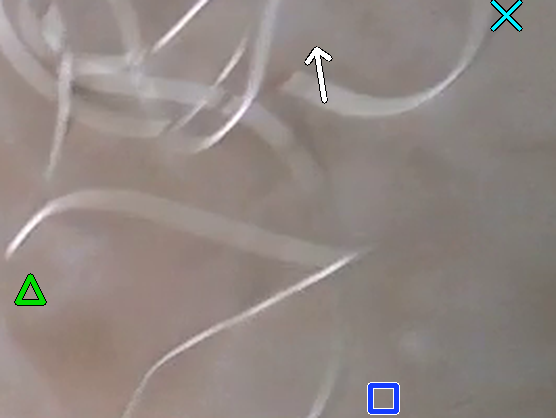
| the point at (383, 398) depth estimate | 6.8 in |
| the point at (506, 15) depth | 7.2 in |
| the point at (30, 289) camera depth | 7.6 in |
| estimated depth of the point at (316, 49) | 7.5 in |
